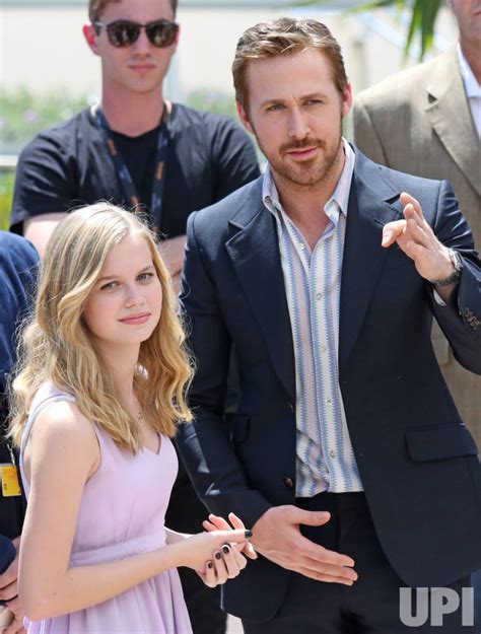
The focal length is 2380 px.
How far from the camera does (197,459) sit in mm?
6262

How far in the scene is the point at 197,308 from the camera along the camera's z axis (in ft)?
20.8

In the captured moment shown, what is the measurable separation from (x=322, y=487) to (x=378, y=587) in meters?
0.30

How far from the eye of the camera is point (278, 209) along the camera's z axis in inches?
245

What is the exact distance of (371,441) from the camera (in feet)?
19.6

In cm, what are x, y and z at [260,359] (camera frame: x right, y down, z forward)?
(5, 11, 617)

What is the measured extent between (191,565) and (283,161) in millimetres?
1182

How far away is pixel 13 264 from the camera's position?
6.55m

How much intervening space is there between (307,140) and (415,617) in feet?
3.99

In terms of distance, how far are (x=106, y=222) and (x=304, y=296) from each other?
0.71m

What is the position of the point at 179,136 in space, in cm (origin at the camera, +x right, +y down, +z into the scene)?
(-21, -63, 830)

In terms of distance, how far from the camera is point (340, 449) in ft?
19.8

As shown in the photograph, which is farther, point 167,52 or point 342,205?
point 167,52

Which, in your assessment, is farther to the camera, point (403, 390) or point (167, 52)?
point (167, 52)

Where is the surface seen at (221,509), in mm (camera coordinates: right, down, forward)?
(-48, 494, 6102)

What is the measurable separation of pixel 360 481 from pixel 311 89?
3.26 ft

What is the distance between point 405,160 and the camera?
7.90 meters

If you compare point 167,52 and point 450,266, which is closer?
point 450,266

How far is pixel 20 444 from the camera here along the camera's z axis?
5.55 meters

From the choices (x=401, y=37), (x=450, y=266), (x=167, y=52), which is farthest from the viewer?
(x=401, y=37)

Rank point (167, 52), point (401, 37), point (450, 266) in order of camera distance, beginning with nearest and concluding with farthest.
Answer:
1. point (450, 266)
2. point (167, 52)
3. point (401, 37)

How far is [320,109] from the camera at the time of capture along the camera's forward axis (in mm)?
6000

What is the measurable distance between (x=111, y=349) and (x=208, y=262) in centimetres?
73
